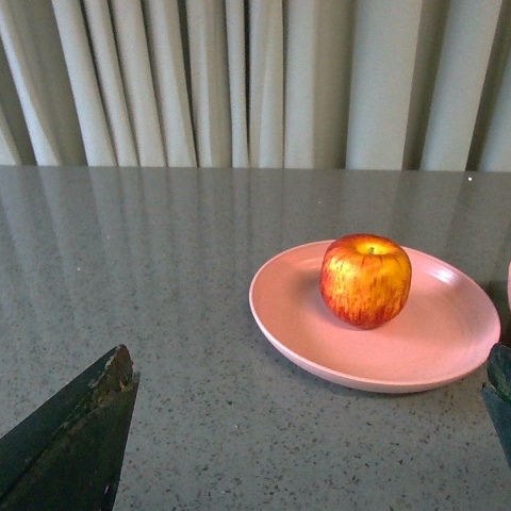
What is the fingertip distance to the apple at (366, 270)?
About 21.9 cm.
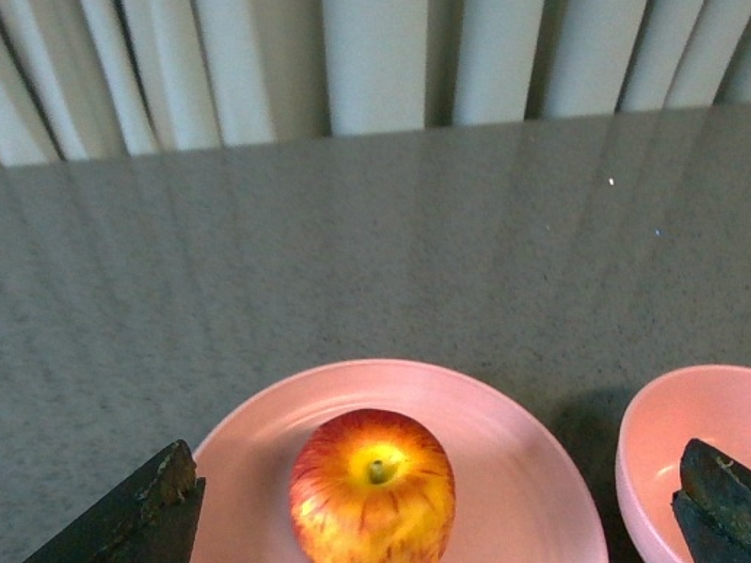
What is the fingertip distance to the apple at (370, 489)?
About 12.8 cm.
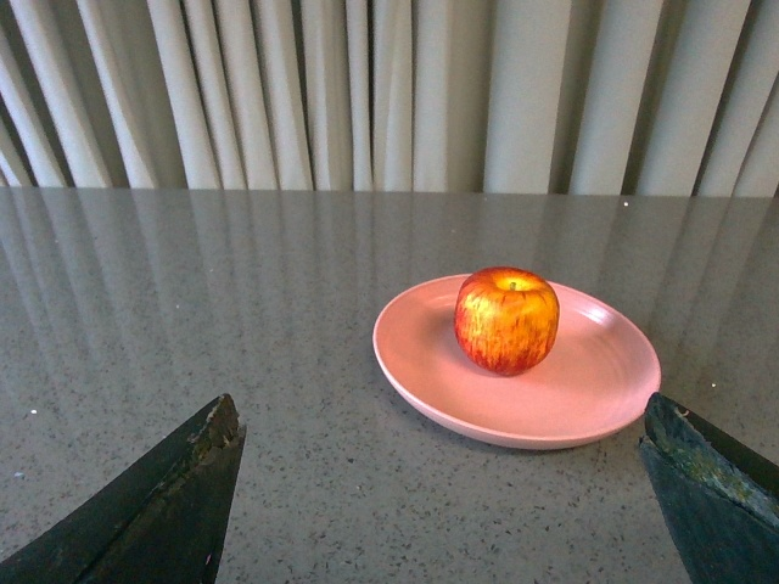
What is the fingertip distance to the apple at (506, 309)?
About 21.8 cm.
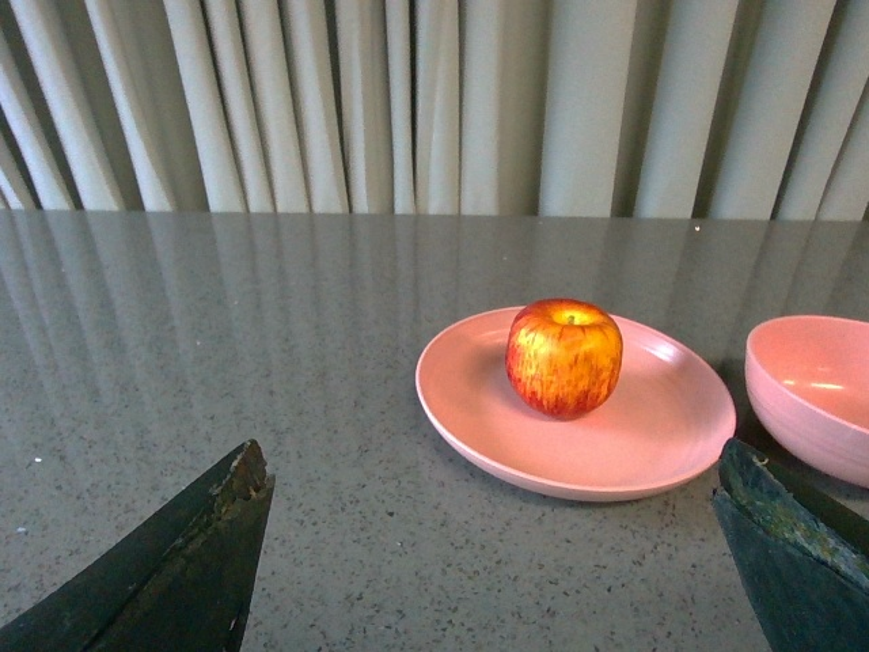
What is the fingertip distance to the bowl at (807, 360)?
About 35.4 cm.
